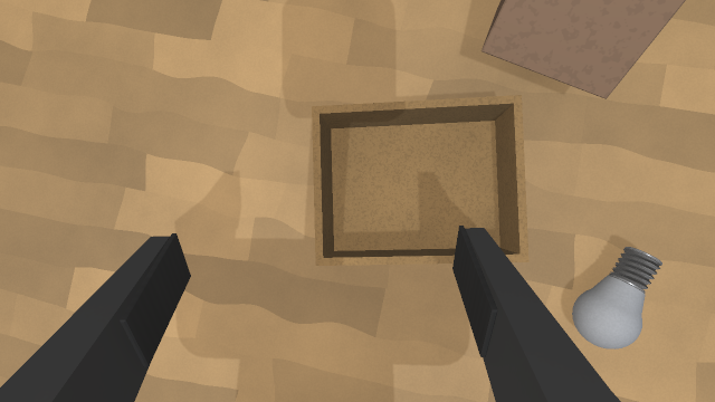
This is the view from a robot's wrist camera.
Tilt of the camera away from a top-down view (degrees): 6
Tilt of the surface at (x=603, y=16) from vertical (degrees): 42
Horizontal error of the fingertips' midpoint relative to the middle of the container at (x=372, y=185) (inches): 1.5
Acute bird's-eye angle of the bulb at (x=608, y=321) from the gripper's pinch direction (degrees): 58
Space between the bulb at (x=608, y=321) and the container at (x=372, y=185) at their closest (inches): 1.2
